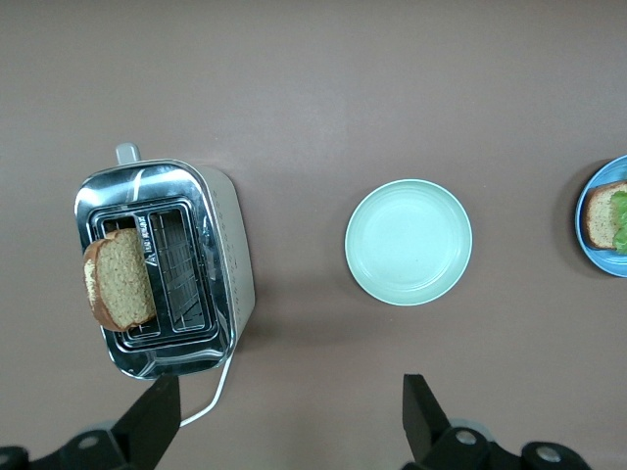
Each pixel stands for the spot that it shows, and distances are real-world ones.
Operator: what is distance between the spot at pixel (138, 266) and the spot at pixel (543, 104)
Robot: 62.4 centimetres
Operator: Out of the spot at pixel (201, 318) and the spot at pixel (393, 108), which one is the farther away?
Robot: the spot at pixel (393, 108)
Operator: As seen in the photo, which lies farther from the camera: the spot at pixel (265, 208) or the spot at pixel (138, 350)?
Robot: the spot at pixel (265, 208)
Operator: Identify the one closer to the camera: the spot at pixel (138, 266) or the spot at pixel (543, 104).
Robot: the spot at pixel (138, 266)
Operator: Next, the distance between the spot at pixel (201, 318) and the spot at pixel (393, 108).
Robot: 41.1 centimetres
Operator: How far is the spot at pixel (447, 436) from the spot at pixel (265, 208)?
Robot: 51.5 centimetres
